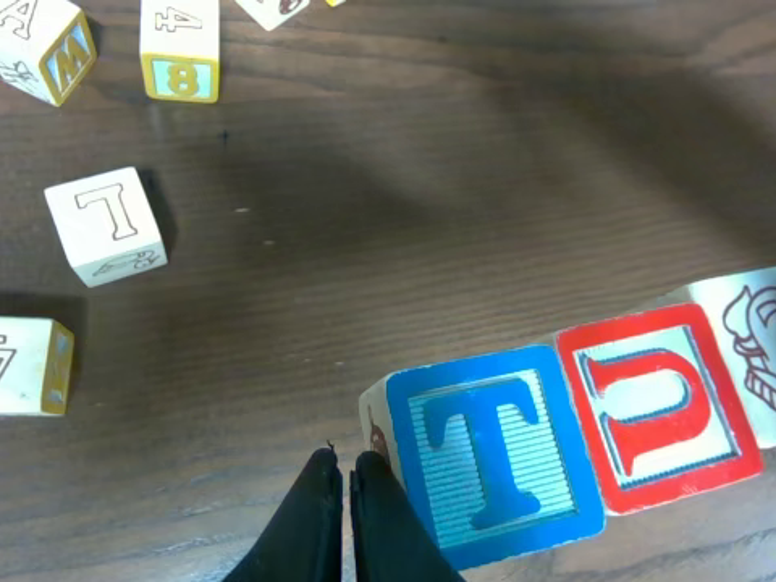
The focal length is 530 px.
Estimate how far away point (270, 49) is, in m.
0.242
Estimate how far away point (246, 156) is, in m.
0.226
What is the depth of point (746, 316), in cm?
9.3
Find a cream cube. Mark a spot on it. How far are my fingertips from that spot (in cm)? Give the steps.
Where the fingertips would meet: pixel (344, 477), depth: about 9.5 cm
Cream cube: pixel (110, 236), depth: about 17.5 cm
Ahead = object depth - fingertip depth = 17.5 - 9.5 = 8.0 cm
Right of the fingertips: about -7.9 cm
Down from the fingertips: about -5.2 cm
Straight-line distance = sqrt(ahead^2 + right^2 + down^2) = sqrt(8.0^2 + (-7.9)^2 + (-5.2)^2) = 12.4 cm
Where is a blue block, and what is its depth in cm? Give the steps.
Pixel: (495, 461)
Opposite edges: (404, 476), (581, 434)
Span in pixels = sqrt((581 - 404)^2 + (476 - 434)^2) = 182 px
True span: about 2.9 cm
Depth = focal length * true span / span in pixels = 530 * 2.9 / 182 = 8.4 cm
